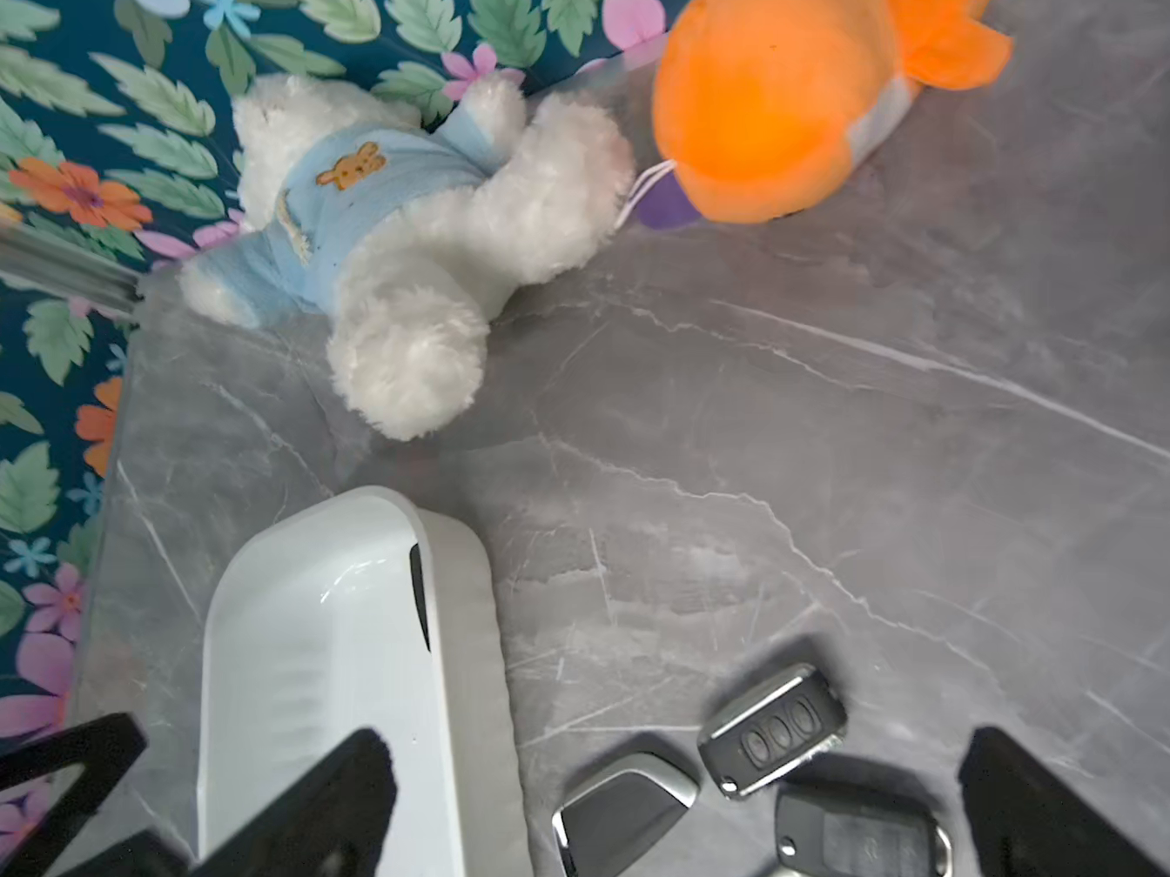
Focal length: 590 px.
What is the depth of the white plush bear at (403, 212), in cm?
34.6
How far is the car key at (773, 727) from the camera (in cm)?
27.1
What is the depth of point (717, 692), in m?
0.285
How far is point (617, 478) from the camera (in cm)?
32.8
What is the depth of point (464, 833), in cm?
25.1
